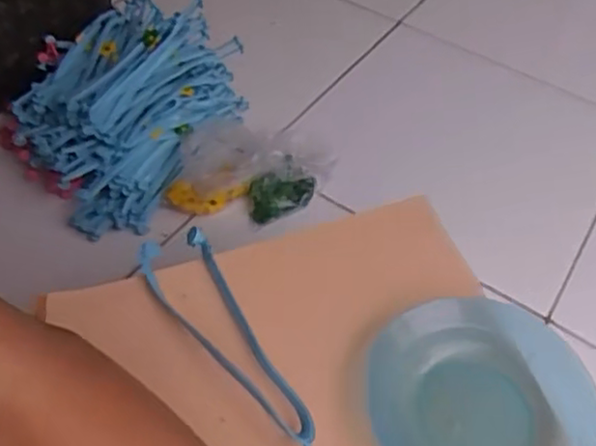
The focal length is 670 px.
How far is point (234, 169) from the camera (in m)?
0.78
